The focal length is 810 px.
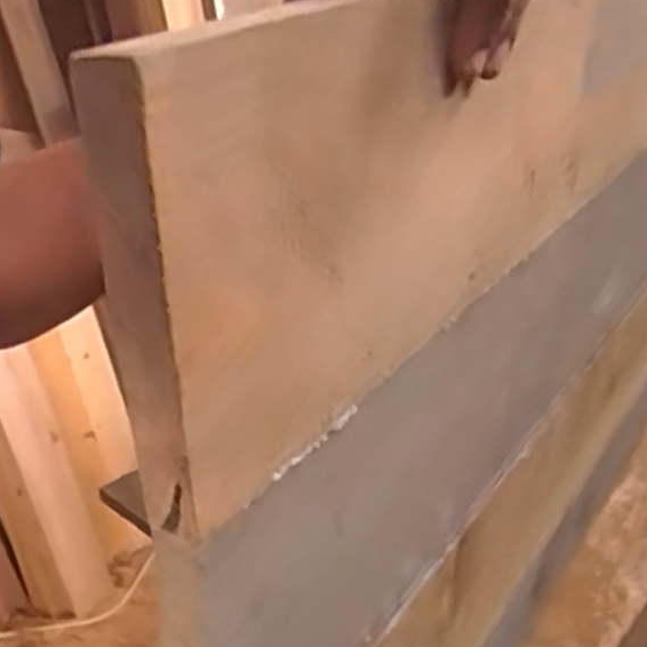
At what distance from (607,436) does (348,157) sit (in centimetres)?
66.1

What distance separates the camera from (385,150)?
1.015ft

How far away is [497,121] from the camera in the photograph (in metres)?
0.391

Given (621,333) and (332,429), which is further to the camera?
(621,333)

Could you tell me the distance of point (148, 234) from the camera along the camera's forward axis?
21.1 cm

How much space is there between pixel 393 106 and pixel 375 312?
7.3 centimetres

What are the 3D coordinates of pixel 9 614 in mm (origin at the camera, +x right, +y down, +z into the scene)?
(-689, 636, 1651)

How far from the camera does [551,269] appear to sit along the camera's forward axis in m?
0.538

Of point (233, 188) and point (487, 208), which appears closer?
point (233, 188)

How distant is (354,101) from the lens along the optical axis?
282 mm

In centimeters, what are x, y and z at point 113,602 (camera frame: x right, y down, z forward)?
(-47.9, 63.8, 175.2)

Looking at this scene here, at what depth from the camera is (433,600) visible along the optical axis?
50.7 cm

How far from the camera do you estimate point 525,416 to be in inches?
22.86

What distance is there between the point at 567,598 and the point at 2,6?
1.724m

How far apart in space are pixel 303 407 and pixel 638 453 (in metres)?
0.956

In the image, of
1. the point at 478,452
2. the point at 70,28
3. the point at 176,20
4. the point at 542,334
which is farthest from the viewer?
the point at 70,28

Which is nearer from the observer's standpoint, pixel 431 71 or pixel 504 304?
pixel 431 71

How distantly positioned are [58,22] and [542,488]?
1748mm

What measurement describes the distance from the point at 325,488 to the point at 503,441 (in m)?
0.255

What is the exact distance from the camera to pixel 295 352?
284 millimetres

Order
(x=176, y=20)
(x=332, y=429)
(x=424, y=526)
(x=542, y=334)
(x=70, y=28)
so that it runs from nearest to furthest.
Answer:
(x=332, y=429), (x=424, y=526), (x=542, y=334), (x=176, y=20), (x=70, y=28)

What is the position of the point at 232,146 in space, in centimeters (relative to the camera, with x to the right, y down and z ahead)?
(-2.5, -4.5, 22.8)

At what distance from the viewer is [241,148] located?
0.764ft
